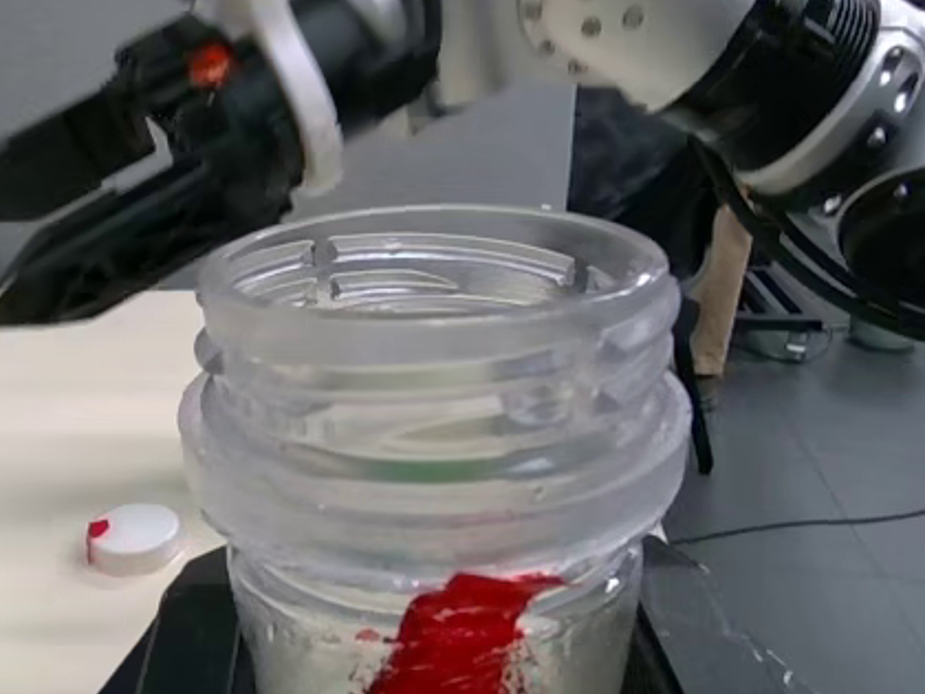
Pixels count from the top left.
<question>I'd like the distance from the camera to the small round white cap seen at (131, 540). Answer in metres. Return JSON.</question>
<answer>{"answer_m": 0.344}</answer>
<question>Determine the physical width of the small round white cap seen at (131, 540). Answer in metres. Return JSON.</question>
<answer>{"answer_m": 0.037}</answer>
